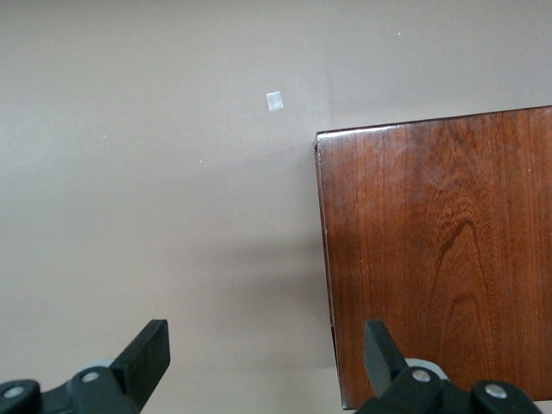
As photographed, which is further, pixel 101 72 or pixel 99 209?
pixel 99 209

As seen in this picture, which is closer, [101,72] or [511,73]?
[511,73]

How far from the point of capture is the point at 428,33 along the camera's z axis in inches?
21.16

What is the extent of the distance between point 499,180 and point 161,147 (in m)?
0.516

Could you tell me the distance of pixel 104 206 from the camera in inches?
24.52

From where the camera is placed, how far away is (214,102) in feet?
1.901

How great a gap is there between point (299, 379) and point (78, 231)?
1.679 feet

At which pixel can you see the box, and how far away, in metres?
(440, 258), 0.380 metres

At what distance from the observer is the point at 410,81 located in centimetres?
55.0

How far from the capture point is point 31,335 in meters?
0.675

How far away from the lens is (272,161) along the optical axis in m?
0.587

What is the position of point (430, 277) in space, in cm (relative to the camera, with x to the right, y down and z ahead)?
(17.6, 7.7, 38.4)

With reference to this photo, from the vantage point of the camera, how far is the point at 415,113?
0.557 m

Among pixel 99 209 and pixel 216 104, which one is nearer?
pixel 216 104

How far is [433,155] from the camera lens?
0.364m

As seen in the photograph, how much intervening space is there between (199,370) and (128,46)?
0.617 meters

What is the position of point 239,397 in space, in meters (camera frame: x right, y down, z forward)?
(-0.078, 0.371, 0.660)

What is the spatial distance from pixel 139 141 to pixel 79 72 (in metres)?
0.159
